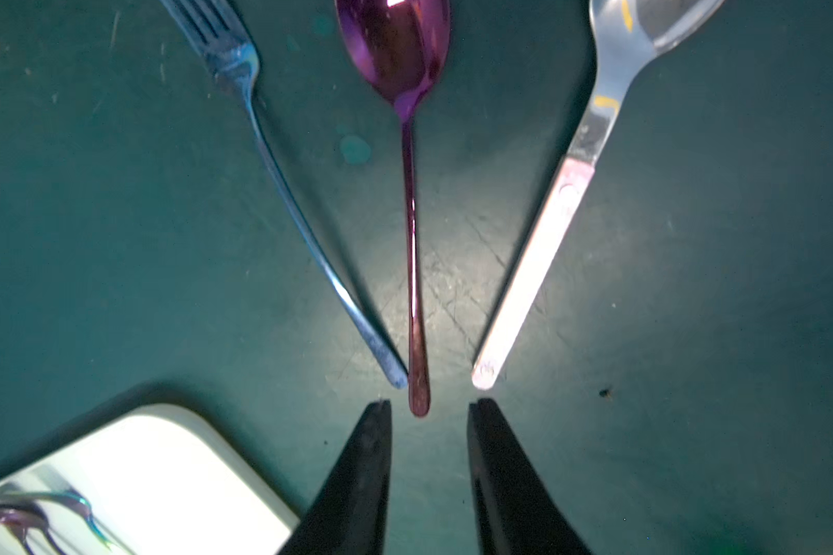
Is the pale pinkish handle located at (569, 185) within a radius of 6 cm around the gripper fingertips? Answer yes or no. no
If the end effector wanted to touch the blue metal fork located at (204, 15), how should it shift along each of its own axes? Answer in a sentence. Measured from the fingertips in the end effector's frame, the blue metal fork located at (204, 15) lies 9.2 cm left, 10.0 cm up and 9.7 cm forward.
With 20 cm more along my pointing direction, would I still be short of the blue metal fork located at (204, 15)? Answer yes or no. no
